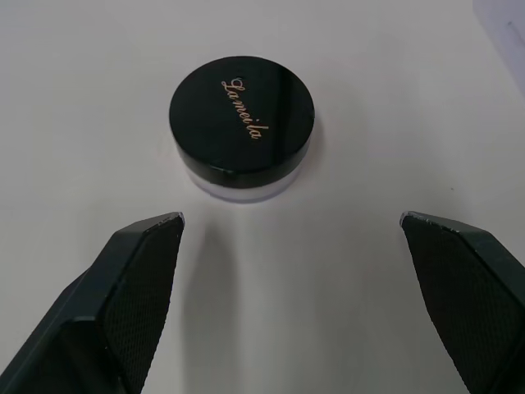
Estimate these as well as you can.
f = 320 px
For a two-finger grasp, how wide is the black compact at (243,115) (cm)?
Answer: 4.9
